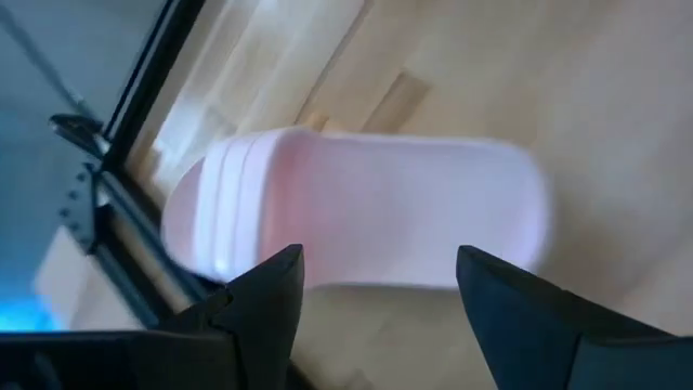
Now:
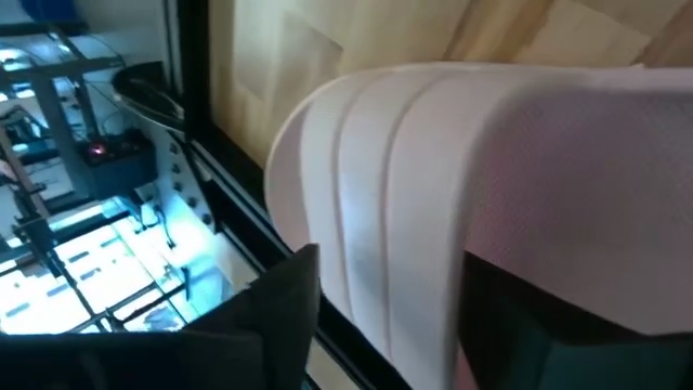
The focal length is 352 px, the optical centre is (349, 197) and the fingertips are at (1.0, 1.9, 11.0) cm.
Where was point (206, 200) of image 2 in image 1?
[94, 221]
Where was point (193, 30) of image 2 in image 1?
[138, 103]
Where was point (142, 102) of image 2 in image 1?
[74, 132]
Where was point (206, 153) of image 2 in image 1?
[114, 181]
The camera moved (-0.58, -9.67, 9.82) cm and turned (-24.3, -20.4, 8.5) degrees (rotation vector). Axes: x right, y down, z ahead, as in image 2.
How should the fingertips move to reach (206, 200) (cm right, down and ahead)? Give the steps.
In image 1: (94, 221)
Lens distortion: small
With the camera's turn undone = (94, 221) rotated by (24.3, 20.4, -8.5) degrees = (241, 99)
Parallax in y = 99 − 200 = -101 px
Pixels from centre = 99 − 197 = -98 px
Depth = (focal length × move down − pixels from centre × move ahead) ÷ parallax = (352 × (-9.67) − (-98) × 9.82) ÷ (-101) = (-3403.84 − (-962.36)) ÷ (-101) = -2441.48 ÷ (-101) = 24.2 cm
Right of the camera = (x − centre x) × depth ÷ focal length = (206 − 349) × 24.2 ÷ 352 = -9.8 cm
Down from the camera = (y − centre y) × depth ÷ focal length = (200 − 197) × 24.2 ÷ 352 = 0.2 cm
From the fingertips = (right, down, depth) − fingertips = (-9.8, 0.2, 24.2) − (1.0, 1.9, 11.0) = (-10.8, -1.7, 13.2) cm
Between the fingers? no
